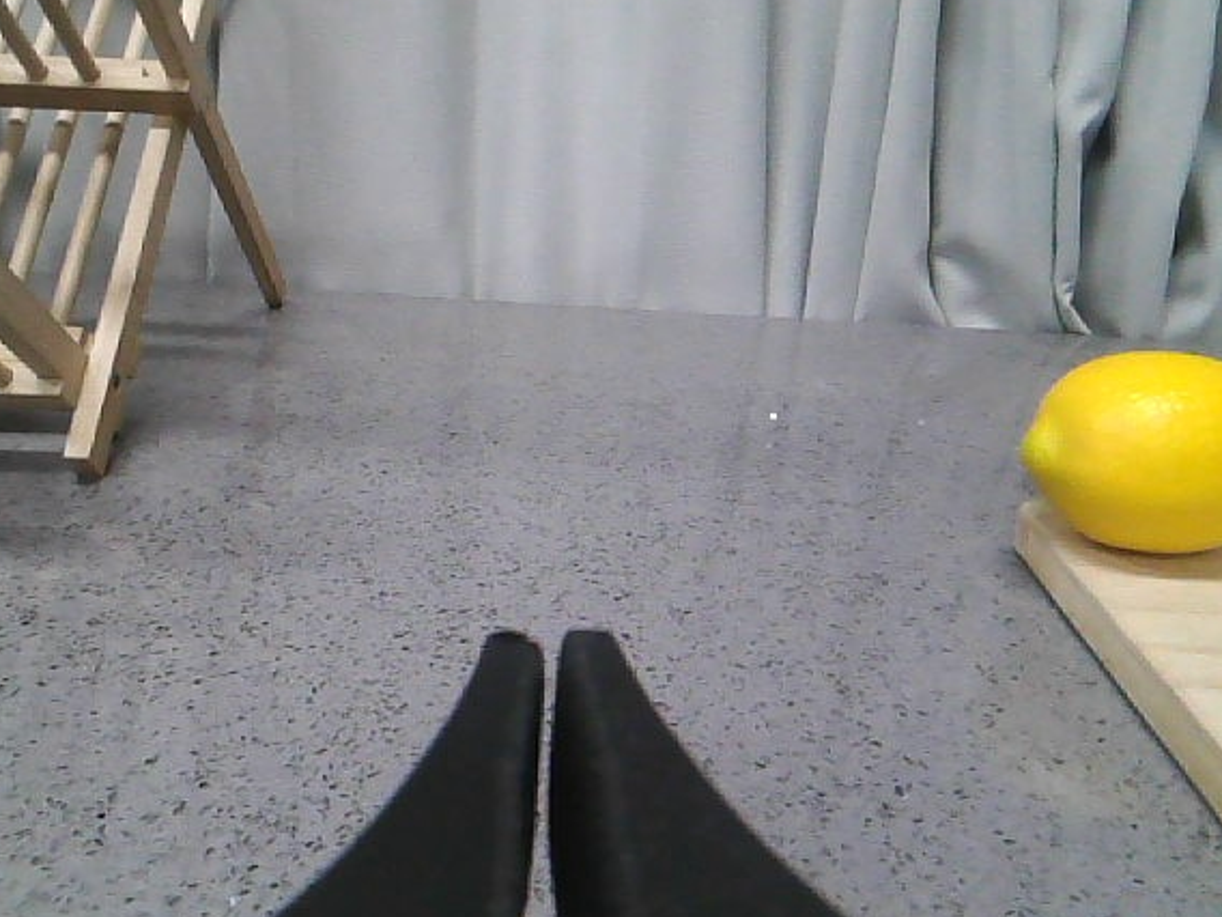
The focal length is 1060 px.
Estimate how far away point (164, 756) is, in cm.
26.7
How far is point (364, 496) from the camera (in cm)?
41.7
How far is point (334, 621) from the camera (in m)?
0.329
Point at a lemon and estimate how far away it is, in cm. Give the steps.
Location: (1132, 442)
Endpoints: (1129, 351), (1129, 547)
Size in the image = 547 - 351 = 196 px
Actual size ≈ 6.2 cm
Distance from the camera = focal length · actual size / size in the image = 1060 · 6.2 / 196 = 33.5 cm
